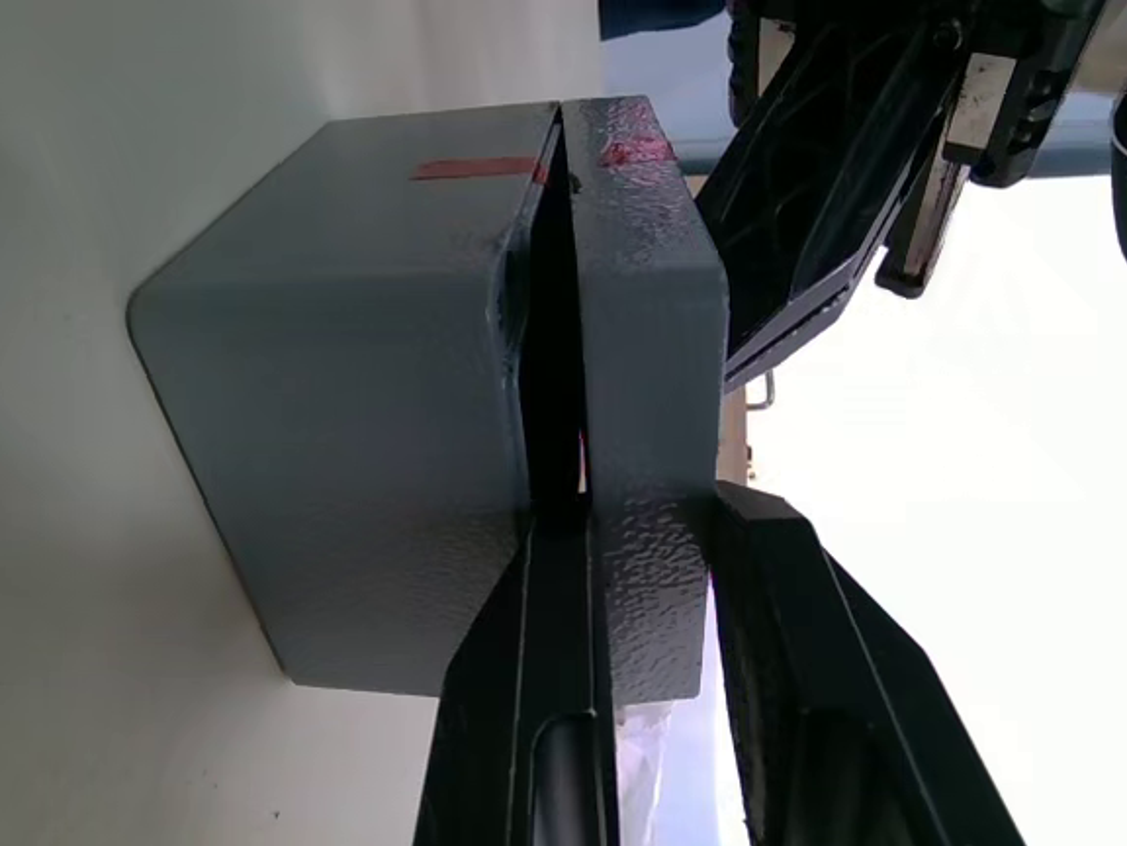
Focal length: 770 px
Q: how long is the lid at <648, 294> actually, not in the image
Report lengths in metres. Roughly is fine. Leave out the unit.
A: 0.10
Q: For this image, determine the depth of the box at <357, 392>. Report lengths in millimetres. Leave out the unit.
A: 84
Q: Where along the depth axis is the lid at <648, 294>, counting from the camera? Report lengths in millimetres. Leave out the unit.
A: 79
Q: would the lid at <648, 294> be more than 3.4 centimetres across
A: no
